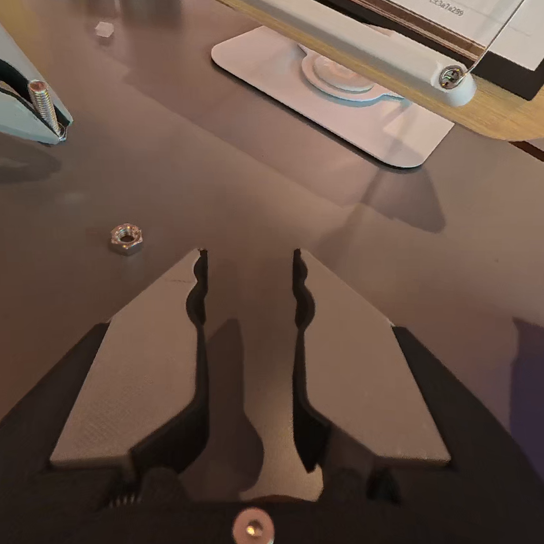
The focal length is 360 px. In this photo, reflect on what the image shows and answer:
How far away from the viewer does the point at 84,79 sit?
0.940 ft

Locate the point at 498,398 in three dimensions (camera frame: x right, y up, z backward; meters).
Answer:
(0.123, -0.070, -0.201)

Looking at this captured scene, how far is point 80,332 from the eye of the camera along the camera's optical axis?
0.169 m

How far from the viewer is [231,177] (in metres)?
0.257

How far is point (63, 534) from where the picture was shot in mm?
46

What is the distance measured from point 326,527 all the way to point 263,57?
396mm

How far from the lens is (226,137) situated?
28.3cm

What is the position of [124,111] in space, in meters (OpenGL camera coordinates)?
(-0.116, 0.123, -0.274)

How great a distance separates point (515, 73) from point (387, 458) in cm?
22.8

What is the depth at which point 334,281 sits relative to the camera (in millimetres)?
115

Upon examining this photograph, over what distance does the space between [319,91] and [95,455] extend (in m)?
0.356

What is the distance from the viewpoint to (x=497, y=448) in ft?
0.218

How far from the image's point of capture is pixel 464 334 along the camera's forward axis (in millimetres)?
221

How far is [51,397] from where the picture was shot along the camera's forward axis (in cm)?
7.0

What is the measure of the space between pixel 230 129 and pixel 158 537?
0.938 ft

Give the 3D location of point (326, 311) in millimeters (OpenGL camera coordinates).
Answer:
(14, -11, -100)
